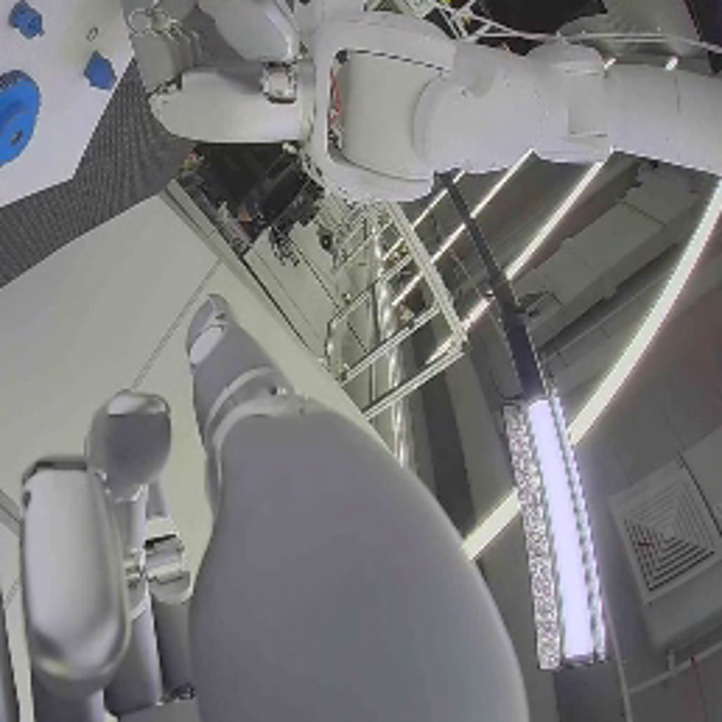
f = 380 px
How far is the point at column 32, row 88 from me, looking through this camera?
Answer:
17.4 cm
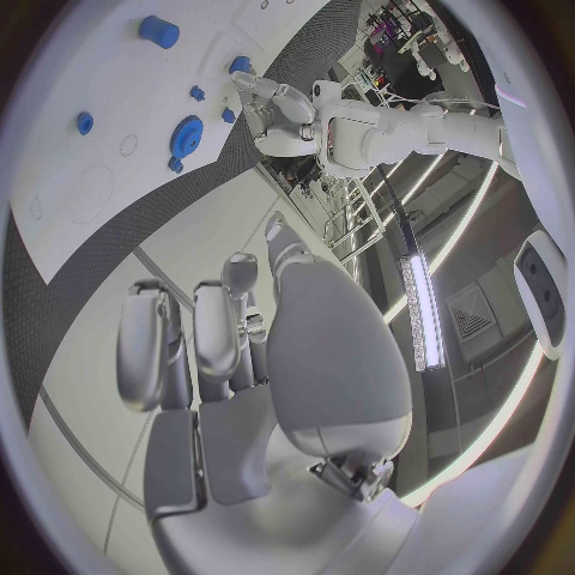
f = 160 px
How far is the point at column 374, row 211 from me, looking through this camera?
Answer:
124.4 cm
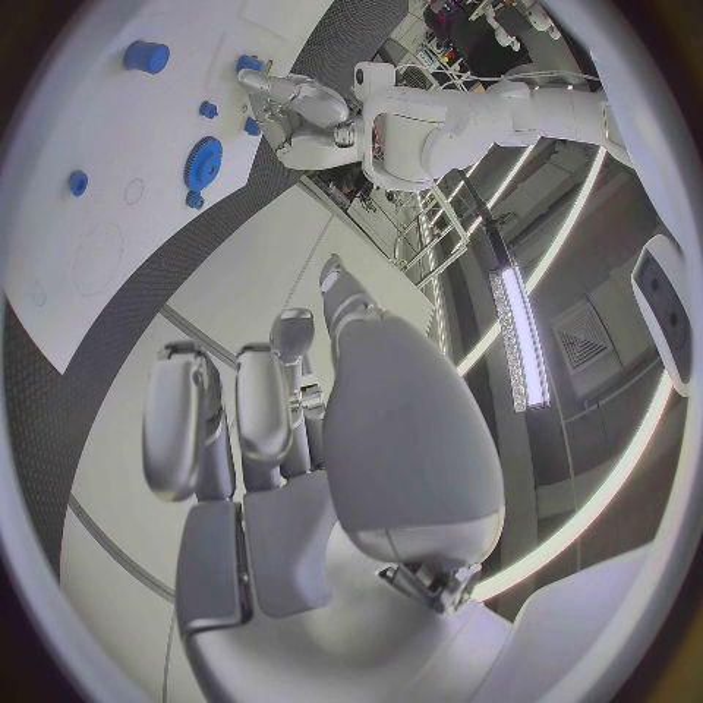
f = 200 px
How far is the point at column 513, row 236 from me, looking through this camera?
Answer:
240.6 cm
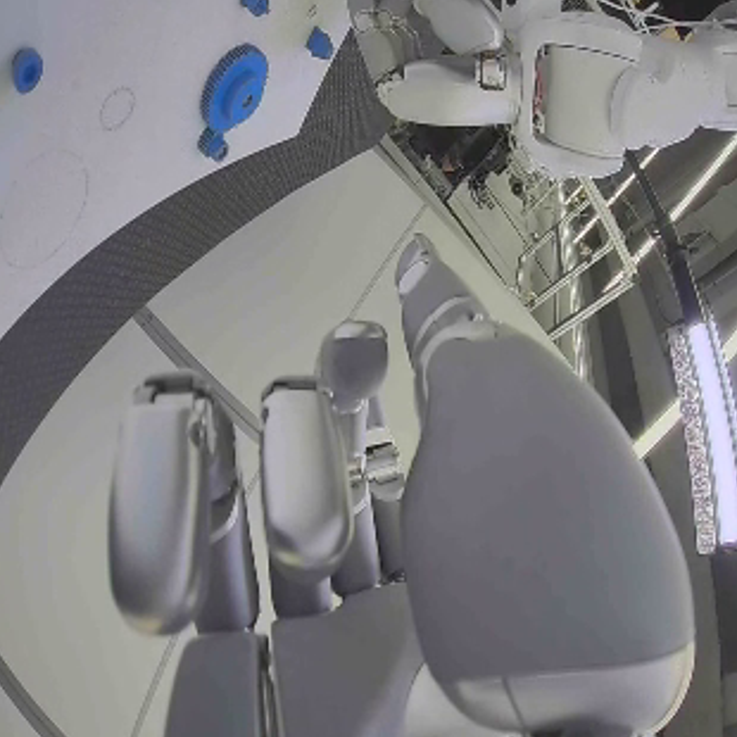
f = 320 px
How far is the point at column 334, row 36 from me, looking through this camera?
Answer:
28.7 cm
